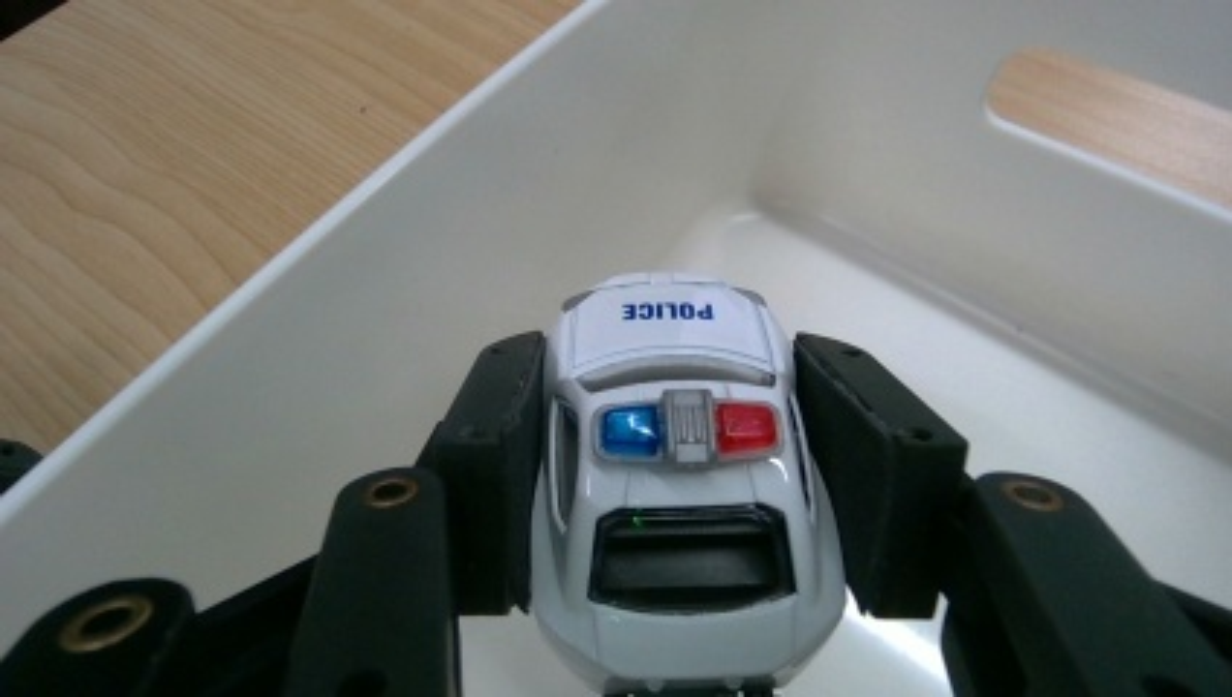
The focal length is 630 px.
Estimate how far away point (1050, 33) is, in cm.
13.1
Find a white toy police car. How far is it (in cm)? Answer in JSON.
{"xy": [690, 593], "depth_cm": 7.6}
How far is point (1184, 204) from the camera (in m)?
0.136
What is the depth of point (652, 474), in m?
0.081
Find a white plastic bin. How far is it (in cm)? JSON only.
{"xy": [759, 143], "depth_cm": 18.6}
